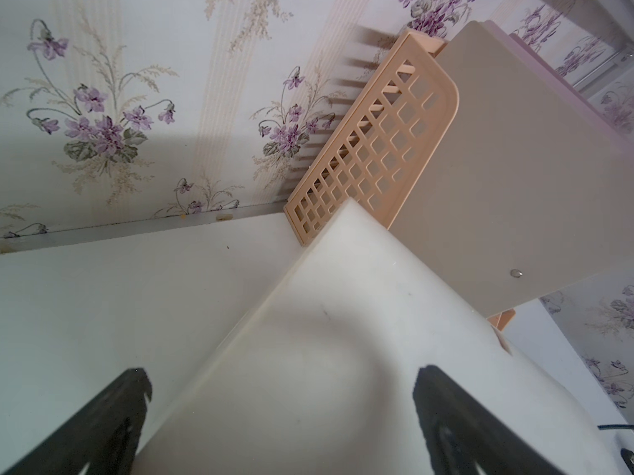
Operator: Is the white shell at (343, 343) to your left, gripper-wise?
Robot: nope
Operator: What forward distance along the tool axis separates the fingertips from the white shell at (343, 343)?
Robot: 0.7 inches
